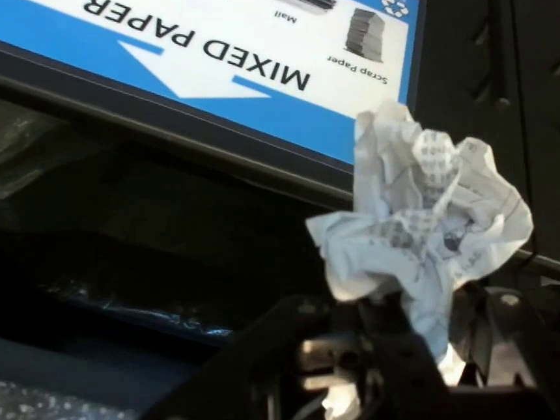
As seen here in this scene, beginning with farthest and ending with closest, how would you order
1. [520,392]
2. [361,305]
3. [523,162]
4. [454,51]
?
[454,51] > [523,162] > [361,305] > [520,392]

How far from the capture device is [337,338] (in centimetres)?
11.4

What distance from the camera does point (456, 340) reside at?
0.133 metres

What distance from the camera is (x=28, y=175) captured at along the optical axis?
1.442ft

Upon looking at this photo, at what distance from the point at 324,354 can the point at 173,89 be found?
0.220 m

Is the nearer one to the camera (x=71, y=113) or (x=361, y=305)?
(x=361, y=305)

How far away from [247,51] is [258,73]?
0.021 metres

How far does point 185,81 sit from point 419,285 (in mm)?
218

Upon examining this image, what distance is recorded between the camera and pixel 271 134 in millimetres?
290

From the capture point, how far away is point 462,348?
132 millimetres

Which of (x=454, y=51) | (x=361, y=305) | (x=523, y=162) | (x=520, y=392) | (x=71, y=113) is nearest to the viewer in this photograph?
(x=520, y=392)

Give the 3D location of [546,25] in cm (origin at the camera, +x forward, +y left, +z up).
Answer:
(43.3, -25.4, 17.6)

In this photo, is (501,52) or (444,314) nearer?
(444,314)

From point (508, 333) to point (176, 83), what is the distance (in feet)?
0.812

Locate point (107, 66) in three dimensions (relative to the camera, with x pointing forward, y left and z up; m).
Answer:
(0.292, 0.100, 0.084)

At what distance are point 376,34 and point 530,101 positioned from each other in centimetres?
13.4

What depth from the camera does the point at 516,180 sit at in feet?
1.027

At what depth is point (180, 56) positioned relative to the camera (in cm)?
30.7

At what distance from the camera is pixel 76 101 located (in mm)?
277

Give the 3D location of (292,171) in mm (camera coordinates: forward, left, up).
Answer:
(280, -7, 22)

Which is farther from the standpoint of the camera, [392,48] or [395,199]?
[392,48]

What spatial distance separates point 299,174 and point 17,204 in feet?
0.992

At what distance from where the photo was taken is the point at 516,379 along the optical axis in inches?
3.73
